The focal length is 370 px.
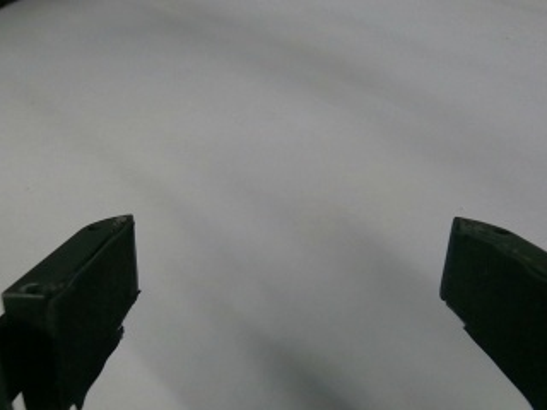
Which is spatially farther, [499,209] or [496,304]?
[499,209]

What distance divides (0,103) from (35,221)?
0.359 ft

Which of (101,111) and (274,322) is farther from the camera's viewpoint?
(101,111)

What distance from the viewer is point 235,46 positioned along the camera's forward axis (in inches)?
10.47

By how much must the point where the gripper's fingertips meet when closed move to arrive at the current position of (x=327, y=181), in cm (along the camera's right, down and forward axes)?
(2.5, -1.9, 8.4)

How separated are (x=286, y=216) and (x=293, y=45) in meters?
0.14

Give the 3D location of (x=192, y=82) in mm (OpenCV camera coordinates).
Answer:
(-54, -81, 244)

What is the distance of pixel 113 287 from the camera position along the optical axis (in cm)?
7.8

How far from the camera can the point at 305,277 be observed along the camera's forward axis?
0.17 metres

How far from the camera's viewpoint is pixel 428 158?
0.21 meters

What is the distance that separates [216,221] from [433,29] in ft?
0.71

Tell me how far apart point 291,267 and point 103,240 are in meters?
0.10

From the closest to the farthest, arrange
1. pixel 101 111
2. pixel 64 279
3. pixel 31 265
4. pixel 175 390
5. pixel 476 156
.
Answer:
pixel 64 279, pixel 175 390, pixel 31 265, pixel 476 156, pixel 101 111

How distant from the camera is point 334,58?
0.840 feet

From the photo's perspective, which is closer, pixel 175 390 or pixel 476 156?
pixel 175 390

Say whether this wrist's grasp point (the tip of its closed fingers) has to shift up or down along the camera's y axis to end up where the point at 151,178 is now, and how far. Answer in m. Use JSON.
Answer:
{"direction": "up", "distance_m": 0.021}

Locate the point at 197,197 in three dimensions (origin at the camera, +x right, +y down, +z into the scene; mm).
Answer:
(-40, -4, 192)

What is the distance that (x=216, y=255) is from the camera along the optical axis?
0.17 m

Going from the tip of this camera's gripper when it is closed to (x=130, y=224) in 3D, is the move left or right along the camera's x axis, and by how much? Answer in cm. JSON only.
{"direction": "left", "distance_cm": 3.7}

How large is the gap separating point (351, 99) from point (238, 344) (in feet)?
0.52

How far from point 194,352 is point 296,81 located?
0.18m

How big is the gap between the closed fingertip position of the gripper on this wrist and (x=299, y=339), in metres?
0.06

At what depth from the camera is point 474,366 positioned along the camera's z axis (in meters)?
0.15

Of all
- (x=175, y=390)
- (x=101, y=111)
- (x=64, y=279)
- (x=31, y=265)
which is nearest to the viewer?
(x=64, y=279)

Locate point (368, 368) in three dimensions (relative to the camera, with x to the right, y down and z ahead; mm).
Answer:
(36, 63, 146)

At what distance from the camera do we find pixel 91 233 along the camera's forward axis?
0.08m

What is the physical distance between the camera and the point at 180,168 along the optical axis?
20.3 cm
